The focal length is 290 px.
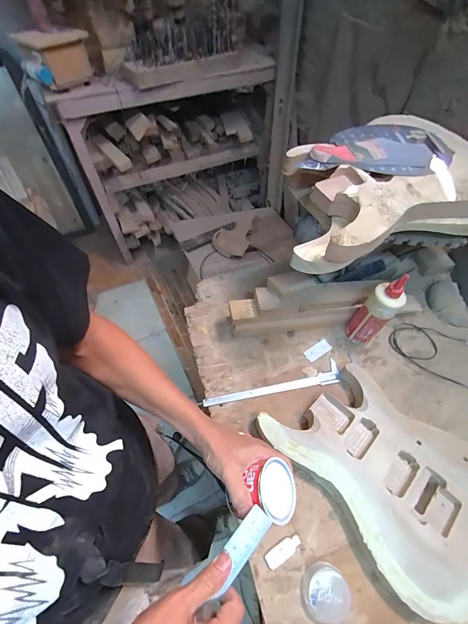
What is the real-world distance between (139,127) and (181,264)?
0.785 metres

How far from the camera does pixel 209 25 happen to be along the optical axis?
104.8 centimetres

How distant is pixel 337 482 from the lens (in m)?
0.539

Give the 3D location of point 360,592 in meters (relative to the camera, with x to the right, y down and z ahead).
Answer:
(0.216, 0.478, 0.492)

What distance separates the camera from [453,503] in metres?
0.524

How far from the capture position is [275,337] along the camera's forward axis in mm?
757

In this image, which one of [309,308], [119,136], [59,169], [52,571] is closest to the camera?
[52,571]

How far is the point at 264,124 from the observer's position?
4.646 ft

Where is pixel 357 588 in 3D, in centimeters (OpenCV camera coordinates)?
(21.2, 47.4, 49.5)

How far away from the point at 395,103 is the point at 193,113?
3.059 feet

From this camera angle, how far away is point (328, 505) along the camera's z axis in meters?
0.555

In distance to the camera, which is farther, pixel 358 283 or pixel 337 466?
pixel 358 283

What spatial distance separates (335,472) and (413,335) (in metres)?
0.435

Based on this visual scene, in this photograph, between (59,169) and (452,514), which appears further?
(59,169)

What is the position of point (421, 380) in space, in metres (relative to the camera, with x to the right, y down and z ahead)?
(0.458, 0.168, 0.704)

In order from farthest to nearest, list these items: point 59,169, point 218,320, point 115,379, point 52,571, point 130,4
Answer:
1. point 59,169
2. point 130,4
3. point 218,320
4. point 115,379
5. point 52,571

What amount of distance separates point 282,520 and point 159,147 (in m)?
1.566

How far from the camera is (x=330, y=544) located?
20.58 inches

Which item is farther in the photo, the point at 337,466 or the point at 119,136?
the point at 119,136

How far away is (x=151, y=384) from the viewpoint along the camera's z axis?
16.47 inches

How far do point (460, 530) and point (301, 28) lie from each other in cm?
157.6

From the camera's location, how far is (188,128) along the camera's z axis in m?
1.451

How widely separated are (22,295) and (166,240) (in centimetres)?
166.9
